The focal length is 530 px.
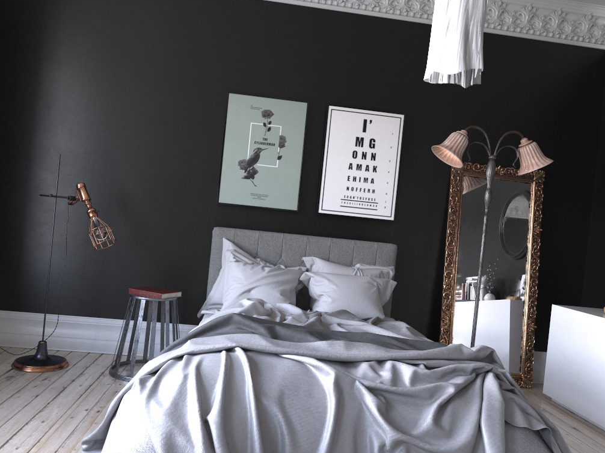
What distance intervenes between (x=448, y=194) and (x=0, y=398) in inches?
167

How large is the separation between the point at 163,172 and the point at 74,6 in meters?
1.73

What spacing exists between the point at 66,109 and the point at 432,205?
3.65m

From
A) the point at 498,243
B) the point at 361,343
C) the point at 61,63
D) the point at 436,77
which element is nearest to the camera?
the point at 436,77

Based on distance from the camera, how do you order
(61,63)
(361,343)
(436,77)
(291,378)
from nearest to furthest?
(436,77), (291,378), (361,343), (61,63)

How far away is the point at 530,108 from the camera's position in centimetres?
550

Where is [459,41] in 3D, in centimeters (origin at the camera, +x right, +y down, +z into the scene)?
(45, -54, 156)

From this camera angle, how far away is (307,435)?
2427mm

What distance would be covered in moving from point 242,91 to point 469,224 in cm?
260

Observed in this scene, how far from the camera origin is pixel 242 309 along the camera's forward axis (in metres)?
3.56

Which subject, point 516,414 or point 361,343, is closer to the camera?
point 516,414

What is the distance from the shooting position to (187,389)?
251cm

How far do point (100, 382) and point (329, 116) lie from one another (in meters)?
3.13

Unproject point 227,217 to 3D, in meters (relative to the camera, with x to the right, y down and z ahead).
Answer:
(-0.73, -0.09, 5.17)

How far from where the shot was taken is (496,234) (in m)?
5.38

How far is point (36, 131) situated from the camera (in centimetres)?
498

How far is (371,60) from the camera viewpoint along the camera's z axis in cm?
532

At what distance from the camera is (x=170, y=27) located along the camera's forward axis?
16.8 ft

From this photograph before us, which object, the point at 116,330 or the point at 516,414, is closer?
the point at 516,414

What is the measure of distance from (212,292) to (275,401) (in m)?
2.45

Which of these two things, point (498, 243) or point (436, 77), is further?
point (498, 243)

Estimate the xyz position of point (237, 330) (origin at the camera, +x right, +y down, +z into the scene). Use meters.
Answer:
(-0.38, 0.60, 3.09)

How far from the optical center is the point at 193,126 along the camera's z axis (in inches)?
202
